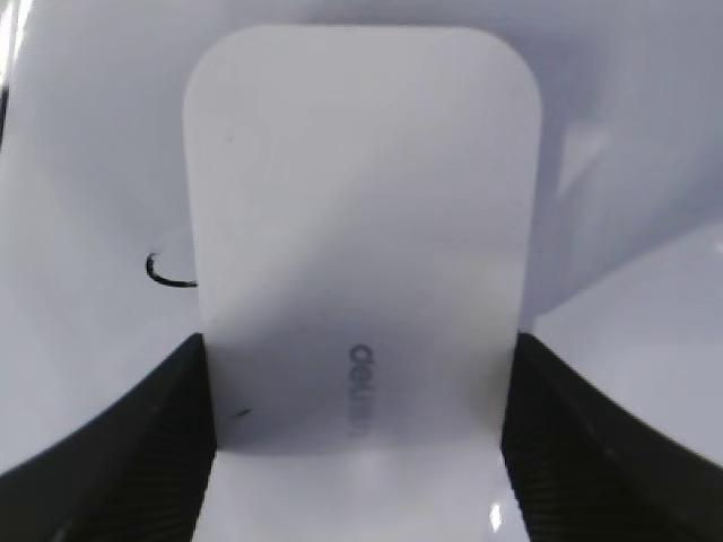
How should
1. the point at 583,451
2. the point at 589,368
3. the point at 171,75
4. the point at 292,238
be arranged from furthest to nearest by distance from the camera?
the point at 589,368
the point at 171,75
the point at 292,238
the point at 583,451

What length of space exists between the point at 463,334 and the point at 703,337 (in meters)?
0.075

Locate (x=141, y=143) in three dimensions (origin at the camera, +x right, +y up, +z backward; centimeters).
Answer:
(-5.3, 2.6, -13.4)

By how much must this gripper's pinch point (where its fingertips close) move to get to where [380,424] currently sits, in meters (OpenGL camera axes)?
(0.004, -0.010, 0.007)

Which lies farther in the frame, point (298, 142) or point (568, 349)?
point (568, 349)

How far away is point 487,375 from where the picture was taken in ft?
0.363

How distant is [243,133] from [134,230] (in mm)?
64

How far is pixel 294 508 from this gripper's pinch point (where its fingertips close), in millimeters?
35

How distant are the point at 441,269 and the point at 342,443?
0.044 metres

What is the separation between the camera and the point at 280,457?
0.386 ft

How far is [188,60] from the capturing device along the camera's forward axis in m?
0.124

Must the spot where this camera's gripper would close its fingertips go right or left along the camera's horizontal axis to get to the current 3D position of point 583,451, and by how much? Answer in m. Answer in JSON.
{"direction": "right", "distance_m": 0.032}

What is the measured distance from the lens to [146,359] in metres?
0.160

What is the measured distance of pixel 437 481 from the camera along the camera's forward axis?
0.396 ft

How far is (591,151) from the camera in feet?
0.411

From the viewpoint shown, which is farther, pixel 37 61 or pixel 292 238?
pixel 37 61

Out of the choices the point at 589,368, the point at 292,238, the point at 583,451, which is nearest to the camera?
the point at 583,451

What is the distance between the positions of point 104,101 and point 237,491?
0.307ft

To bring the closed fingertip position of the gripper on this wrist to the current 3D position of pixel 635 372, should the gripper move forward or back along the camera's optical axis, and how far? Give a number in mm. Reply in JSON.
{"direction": "forward", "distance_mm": 26}

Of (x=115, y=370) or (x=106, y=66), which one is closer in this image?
(x=106, y=66)

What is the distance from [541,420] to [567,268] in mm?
54

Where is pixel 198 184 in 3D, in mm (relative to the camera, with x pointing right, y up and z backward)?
(-29, 12, -97)

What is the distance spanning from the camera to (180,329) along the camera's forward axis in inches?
6.10

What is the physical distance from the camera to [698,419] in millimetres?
152

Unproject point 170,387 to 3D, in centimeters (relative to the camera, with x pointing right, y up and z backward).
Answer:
(-3.2, -2.3, -9.2)

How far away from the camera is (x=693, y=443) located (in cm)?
15.5

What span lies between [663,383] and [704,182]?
0.056 metres
